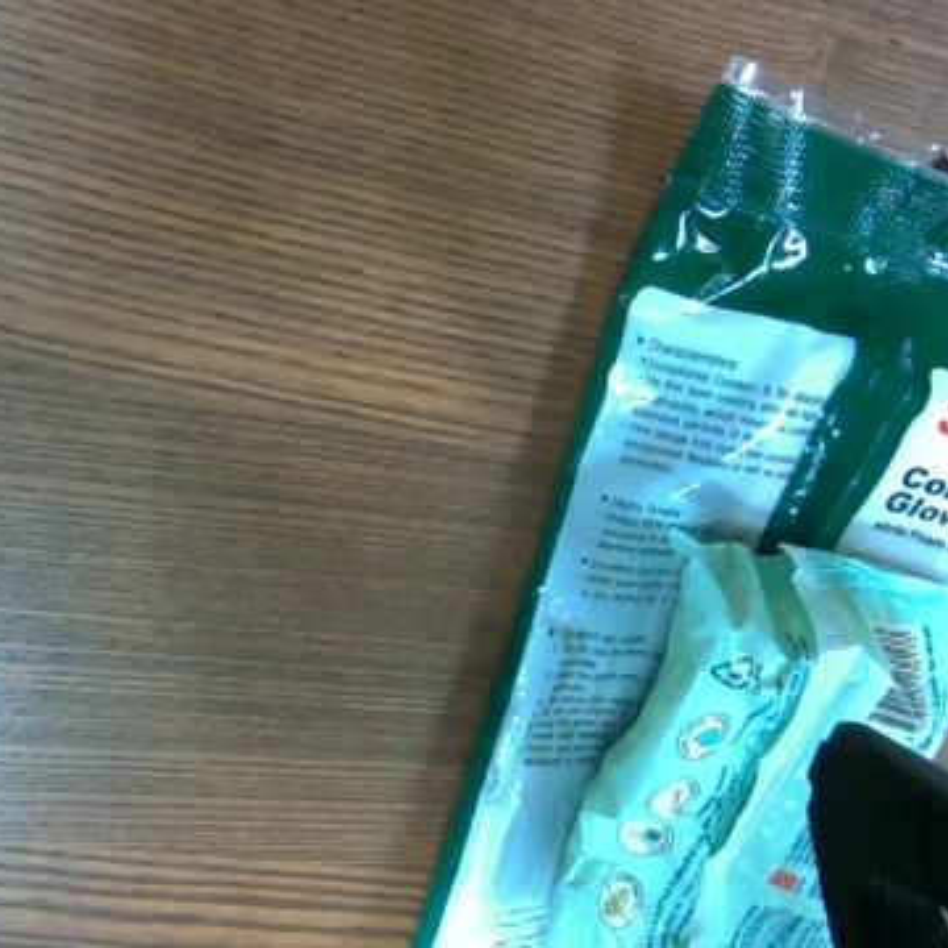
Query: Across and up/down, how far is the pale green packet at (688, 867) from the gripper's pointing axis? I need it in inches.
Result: Right by 3.0 inches and down by 3.9 inches
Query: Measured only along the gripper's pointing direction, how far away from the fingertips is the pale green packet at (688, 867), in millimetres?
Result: Around 69 millimetres
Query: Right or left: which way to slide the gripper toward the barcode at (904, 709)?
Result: Right
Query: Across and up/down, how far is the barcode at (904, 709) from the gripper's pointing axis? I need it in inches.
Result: Right by 4.6 inches and down by 2.2 inches
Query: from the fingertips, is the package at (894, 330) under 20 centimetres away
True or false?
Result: True
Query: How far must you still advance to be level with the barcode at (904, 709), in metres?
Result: Around 0.073 metres
